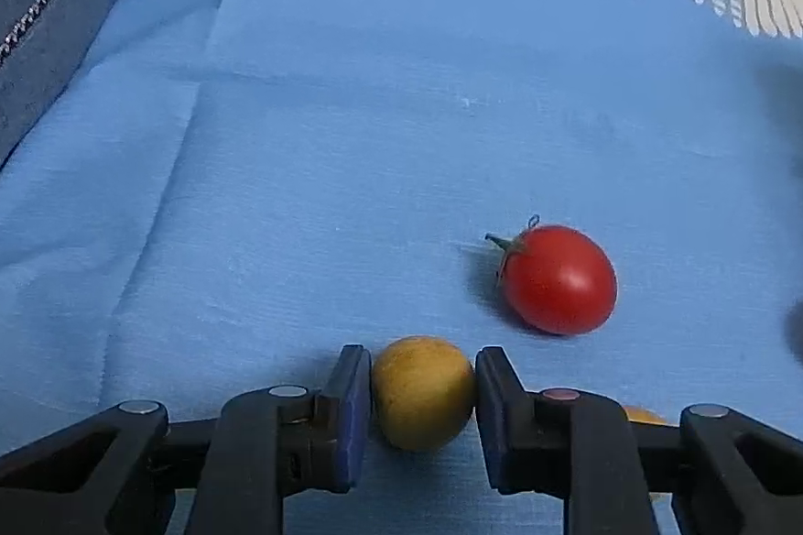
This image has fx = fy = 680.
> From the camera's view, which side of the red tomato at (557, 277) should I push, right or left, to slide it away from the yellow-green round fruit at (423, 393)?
left
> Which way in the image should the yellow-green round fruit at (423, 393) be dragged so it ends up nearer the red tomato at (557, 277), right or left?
right
